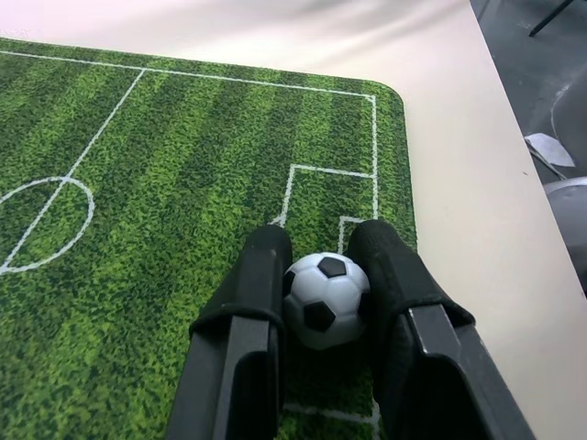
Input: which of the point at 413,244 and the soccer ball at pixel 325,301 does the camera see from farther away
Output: the point at 413,244
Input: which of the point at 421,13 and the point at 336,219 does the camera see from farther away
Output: the point at 421,13
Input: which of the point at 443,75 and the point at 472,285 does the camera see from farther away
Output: the point at 443,75
